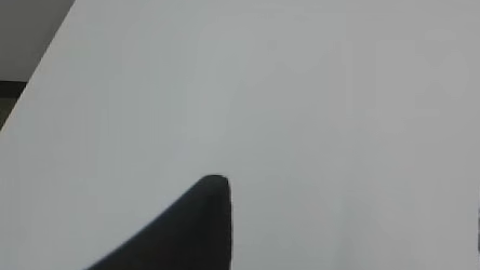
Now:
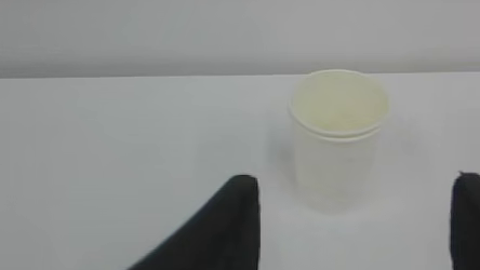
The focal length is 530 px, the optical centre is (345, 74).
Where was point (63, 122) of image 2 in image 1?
out of view
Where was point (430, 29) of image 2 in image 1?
out of view
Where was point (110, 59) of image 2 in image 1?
out of view
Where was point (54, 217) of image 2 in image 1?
out of view
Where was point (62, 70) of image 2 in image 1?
out of view
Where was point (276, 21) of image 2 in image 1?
out of view
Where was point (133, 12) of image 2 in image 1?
out of view
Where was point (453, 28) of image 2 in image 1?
out of view
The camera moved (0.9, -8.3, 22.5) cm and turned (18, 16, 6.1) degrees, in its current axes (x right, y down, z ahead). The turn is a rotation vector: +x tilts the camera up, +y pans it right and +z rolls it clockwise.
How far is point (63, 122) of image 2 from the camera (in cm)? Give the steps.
In image 1: out of view, so can't triangulate
Depth ≈ 44.0 cm
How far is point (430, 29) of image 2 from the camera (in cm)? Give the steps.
In image 1: out of view, so can't triangulate
Depth ≈ 52.6 cm
